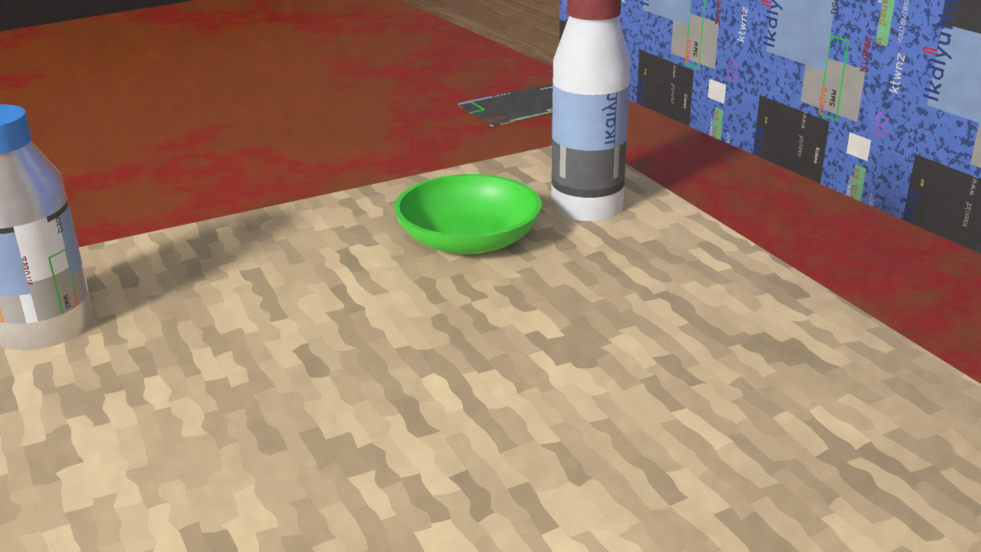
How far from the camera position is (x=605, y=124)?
599 mm

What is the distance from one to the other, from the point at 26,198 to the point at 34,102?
0.38 m

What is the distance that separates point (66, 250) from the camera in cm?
50.7

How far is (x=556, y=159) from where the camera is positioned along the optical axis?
0.62 meters

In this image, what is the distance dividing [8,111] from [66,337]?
11.1 cm

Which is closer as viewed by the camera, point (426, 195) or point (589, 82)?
point (589, 82)

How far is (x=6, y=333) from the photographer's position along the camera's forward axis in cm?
51.0

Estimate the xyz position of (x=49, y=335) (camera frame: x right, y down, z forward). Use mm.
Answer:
(-213, 29, 513)

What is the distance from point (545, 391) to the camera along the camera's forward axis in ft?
1.57

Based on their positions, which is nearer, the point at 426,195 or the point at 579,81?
the point at 579,81

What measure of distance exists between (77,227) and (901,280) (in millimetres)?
468

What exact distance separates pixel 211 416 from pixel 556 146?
26.0 cm

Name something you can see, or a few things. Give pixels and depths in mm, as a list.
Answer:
- bottle (590, 113): 595 mm

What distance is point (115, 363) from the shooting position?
50.3 centimetres

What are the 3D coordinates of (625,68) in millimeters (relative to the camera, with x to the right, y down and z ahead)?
(75, -115, 591)

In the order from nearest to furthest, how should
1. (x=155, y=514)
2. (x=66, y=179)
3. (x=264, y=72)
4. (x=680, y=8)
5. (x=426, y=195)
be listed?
(x=155, y=514) → (x=426, y=195) → (x=66, y=179) → (x=264, y=72) → (x=680, y=8)

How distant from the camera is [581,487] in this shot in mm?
420

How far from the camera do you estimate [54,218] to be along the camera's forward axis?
0.50 m
